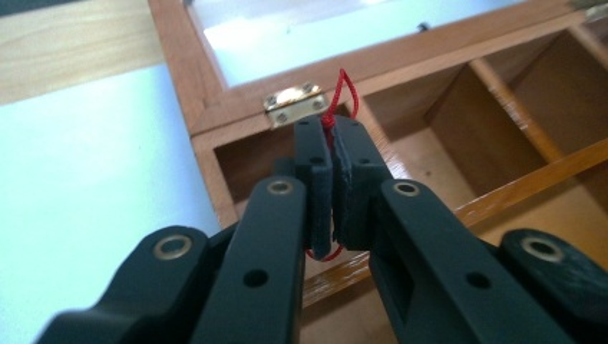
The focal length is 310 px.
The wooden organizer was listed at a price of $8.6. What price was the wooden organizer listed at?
$8.6
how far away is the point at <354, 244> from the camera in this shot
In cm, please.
8.9 centimeters
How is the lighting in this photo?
The pale surface on the left is very bright, while the insides of the compartments are in shadow.
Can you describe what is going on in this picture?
A black two-fingered gripper is holding a thin red cord above an open wooden box divided into compartments. The box's framed lid is folded back on metal hinges. It all rests on a pale surface, with light wood visible at the upper left.
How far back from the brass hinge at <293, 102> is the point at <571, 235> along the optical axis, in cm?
3.8 centimeters
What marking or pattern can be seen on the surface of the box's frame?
Wood grain
